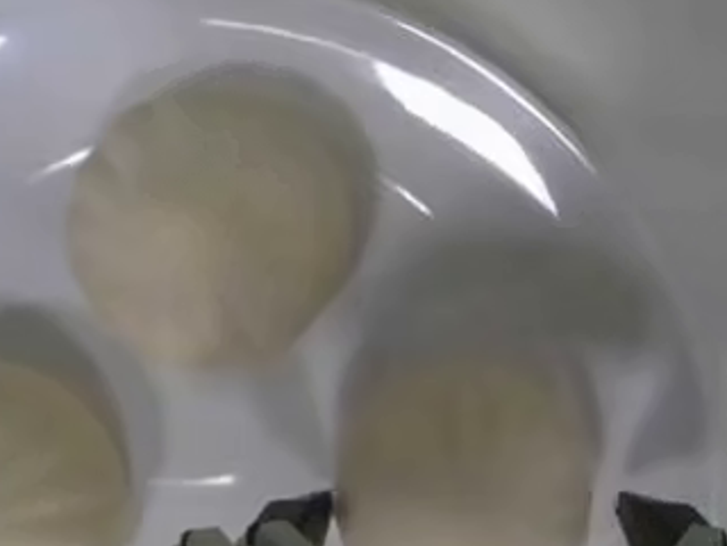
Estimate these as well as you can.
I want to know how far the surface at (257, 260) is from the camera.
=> 22.9 centimetres
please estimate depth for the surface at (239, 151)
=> 22.9 centimetres
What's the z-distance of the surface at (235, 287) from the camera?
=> 22.9 centimetres
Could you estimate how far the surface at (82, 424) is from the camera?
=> 23.2 centimetres
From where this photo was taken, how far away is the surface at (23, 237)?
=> 24.3 centimetres
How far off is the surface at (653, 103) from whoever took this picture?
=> 26.0 centimetres
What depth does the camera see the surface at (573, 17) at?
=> 26.0 centimetres
